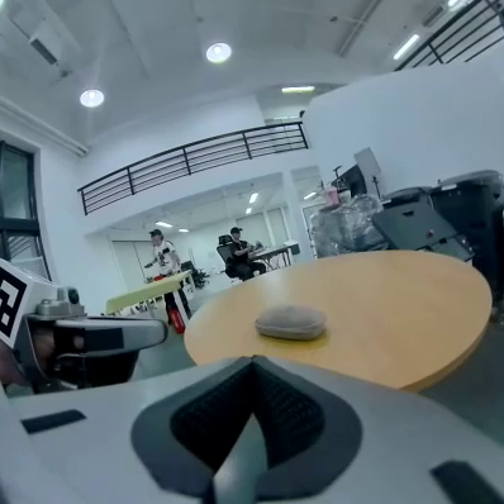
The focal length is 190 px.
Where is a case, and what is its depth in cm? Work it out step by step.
Pixel: (289, 322)
Opposite edges: (290, 305), (290, 340)
Span in the image = 340 - 305 = 35 px
Actual span ≈ 7.7 cm
Distance from the camera = focal length × actual span / span in the image = 190 × 7.7 / 35 = 41.8 cm
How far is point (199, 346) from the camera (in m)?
0.45
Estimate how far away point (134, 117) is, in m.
3.70
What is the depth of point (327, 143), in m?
3.29
